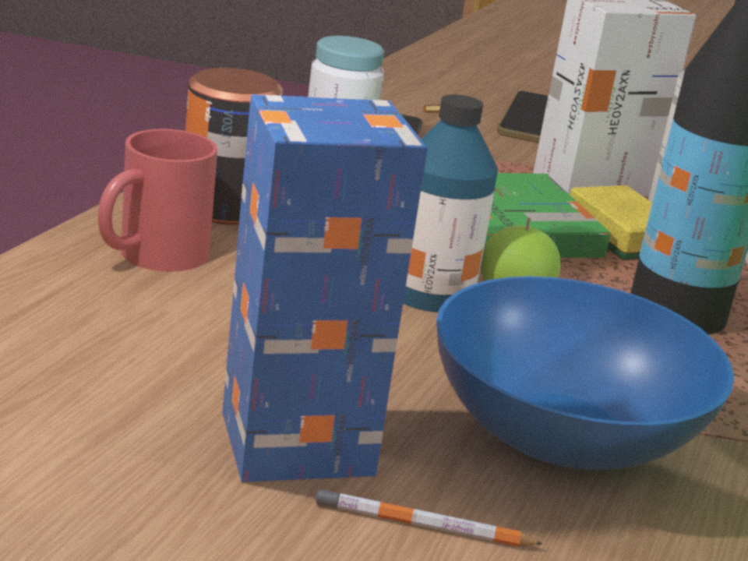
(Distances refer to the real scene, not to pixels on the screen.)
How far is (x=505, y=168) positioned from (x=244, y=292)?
56.9 cm

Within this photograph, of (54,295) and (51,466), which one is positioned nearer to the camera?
(51,466)

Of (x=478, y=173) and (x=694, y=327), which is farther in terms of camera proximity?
(x=478, y=173)

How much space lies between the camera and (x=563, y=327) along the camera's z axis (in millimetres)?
847

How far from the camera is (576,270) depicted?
3.335ft

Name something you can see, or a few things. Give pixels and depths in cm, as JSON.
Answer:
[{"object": "box", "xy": [319, 284], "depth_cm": 65.4}, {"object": "pencil", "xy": [424, 519], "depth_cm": 68.1}]

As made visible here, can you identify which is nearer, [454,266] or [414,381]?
[414,381]

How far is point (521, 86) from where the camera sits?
58.14 inches

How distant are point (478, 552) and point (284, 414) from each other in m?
0.128

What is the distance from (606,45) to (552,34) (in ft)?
2.118

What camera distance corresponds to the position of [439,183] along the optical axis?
34.53 inches

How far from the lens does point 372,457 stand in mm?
715

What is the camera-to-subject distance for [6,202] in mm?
2519

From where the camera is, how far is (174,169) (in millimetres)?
888

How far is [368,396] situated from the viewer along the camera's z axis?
0.695 metres

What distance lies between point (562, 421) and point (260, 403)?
0.542ft

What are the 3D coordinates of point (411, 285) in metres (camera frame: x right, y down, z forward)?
(0.027, 0.004, 0.916)

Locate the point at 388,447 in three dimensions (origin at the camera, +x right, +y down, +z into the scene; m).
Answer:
(0.009, 0.100, 0.751)
